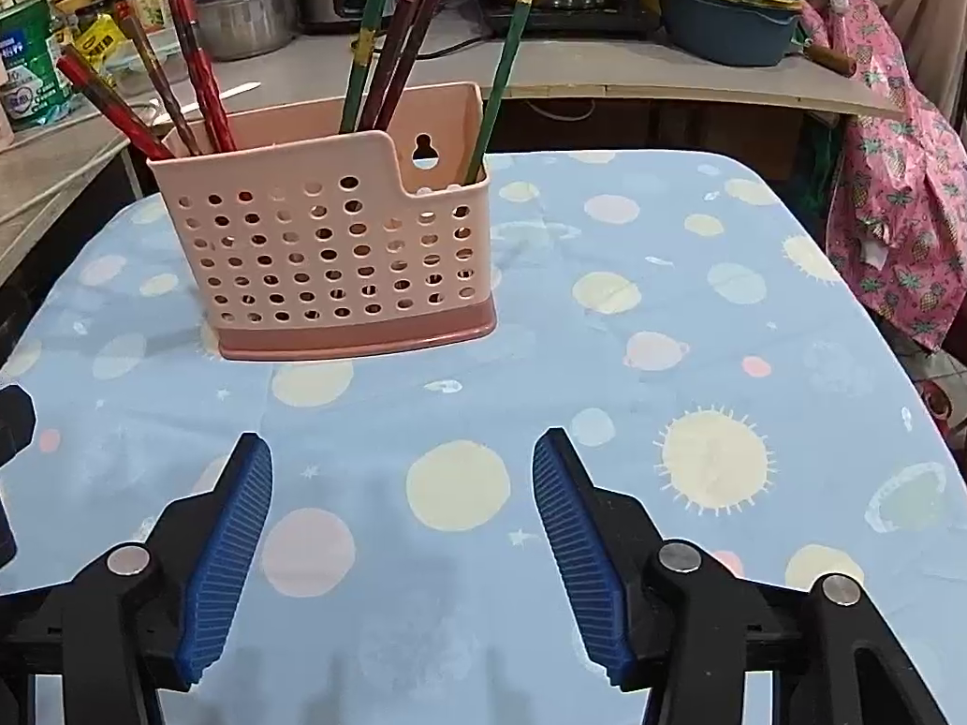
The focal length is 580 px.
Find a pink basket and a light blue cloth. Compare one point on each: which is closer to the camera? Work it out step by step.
Pink basket: at (323, 242), depth ~ 31.7 cm
Light blue cloth: at (775, 440), depth ~ 26.8 cm
Comparison: 26.8 < 31.7
Answer: light blue cloth
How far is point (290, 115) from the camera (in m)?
0.333
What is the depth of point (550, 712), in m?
0.188
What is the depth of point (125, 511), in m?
0.287
